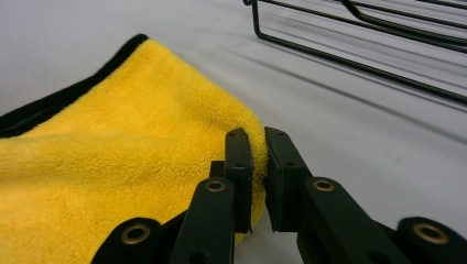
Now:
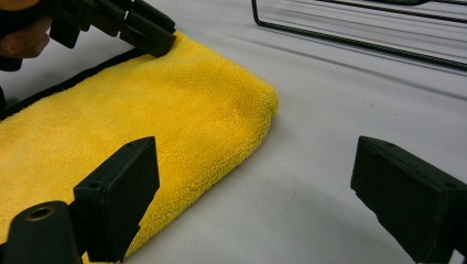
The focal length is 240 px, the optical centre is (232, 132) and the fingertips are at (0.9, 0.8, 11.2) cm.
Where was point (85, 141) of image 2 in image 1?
[45, 204]
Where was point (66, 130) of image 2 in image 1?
[23, 185]
